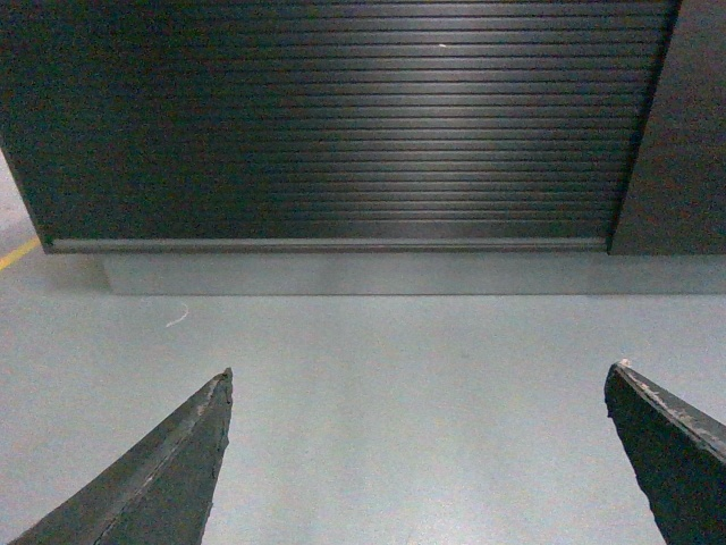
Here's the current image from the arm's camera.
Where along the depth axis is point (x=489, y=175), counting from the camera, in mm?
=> around 961 mm
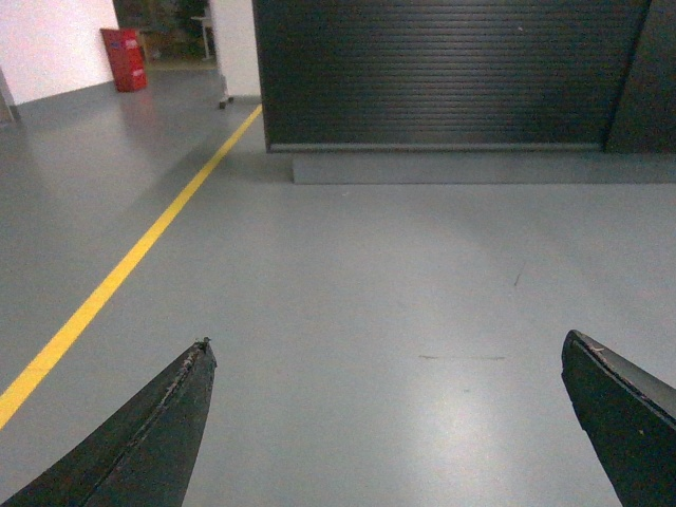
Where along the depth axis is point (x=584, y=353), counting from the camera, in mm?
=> around 89 mm
